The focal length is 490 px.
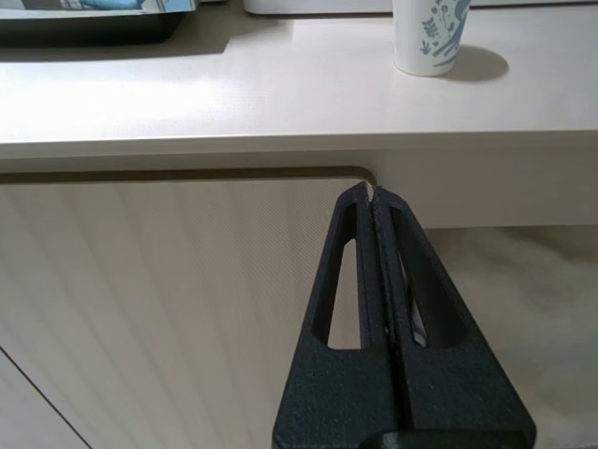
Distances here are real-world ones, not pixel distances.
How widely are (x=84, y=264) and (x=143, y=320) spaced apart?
0.090m

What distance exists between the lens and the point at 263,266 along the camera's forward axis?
444 millimetres

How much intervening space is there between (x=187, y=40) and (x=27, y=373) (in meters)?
0.427

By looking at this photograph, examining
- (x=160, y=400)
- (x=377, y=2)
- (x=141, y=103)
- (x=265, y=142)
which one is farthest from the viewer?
(x=160, y=400)

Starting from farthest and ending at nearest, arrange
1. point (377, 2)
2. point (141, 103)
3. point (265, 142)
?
point (377, 2) → point (141, 103) → point (265, 142)

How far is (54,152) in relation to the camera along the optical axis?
37.1 centimetres

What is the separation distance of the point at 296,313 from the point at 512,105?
278 millimetres

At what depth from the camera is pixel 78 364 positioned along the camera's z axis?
1.883 feet

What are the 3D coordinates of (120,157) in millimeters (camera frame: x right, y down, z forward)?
(-134, -51, 376)

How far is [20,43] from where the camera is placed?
48.9 centimetres

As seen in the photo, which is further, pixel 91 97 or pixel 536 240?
pixel 536 240

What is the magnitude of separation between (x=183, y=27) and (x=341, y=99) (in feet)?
0.736

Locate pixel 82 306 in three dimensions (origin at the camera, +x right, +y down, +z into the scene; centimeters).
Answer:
(-21.4, 8.1, 49.6)

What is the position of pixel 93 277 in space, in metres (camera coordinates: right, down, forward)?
(-0.190, 0.049, 0.463)

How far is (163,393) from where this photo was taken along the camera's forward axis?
2.019ft

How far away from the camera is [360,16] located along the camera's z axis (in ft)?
1.688

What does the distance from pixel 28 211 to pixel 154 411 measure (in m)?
0.354

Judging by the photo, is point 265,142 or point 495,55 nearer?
point 265,142

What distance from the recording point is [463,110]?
1.205 feet

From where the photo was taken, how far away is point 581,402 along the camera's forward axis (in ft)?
2.244

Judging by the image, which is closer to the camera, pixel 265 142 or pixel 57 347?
pixel 265 142

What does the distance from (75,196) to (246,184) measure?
0.452 feet

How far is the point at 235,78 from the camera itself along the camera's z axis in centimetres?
42.4
